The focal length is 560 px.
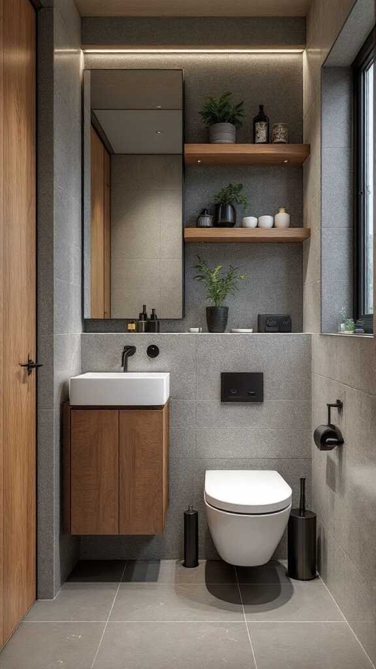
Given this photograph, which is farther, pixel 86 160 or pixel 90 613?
pixel 86 160

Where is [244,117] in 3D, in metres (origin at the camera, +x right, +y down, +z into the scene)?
(0.31, -1.20, 3.07)

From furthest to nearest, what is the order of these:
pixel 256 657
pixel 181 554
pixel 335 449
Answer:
pixel 181 554
pixel 335 449
pixel 256 657

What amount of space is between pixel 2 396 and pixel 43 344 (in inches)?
17.7

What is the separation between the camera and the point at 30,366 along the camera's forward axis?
2201mm

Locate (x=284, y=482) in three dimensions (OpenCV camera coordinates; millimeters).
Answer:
(427, 655, 2469)

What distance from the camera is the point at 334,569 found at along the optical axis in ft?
7.72

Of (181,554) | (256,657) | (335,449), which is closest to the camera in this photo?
(256,657)

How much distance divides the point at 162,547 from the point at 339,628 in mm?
989

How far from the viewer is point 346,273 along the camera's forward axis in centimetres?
257

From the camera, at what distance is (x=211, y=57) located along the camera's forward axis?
3066 mm

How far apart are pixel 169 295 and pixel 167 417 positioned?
69 centimetres

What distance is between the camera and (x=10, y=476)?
79.4 inches

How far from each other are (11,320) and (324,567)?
68.9 inches

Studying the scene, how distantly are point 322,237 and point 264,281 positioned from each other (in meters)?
0.54

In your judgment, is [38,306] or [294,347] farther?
[294,347]

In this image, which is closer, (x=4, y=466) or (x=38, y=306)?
(x=4, y=466)

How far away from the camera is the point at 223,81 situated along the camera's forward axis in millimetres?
3074

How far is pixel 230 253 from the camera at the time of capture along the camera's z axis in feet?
10.1

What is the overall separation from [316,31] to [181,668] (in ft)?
9.17

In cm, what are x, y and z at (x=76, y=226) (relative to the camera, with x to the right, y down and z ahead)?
(-57, -55, 284)

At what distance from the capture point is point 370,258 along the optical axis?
2.46 m

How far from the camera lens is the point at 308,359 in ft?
9.23
